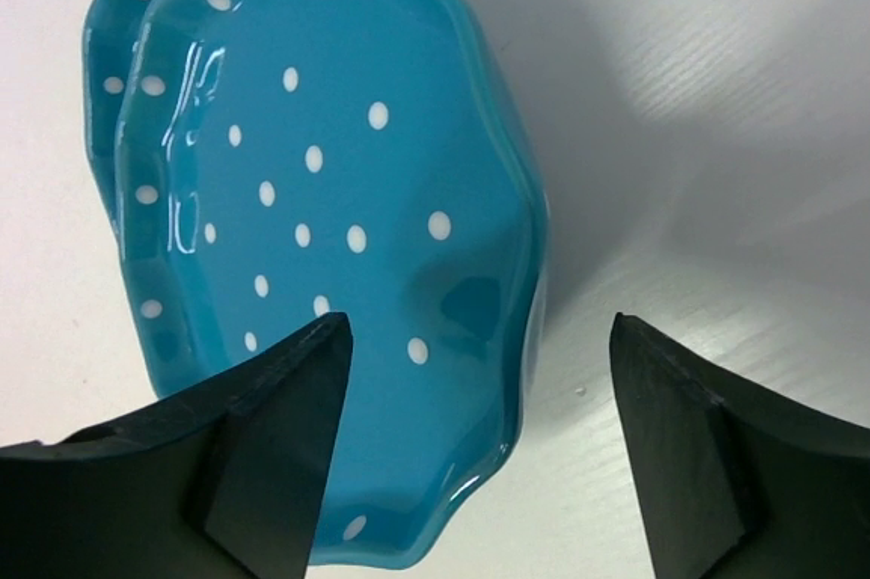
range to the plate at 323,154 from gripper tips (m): 0.082
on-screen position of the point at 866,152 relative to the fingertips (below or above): above
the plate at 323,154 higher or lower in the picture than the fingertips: higher
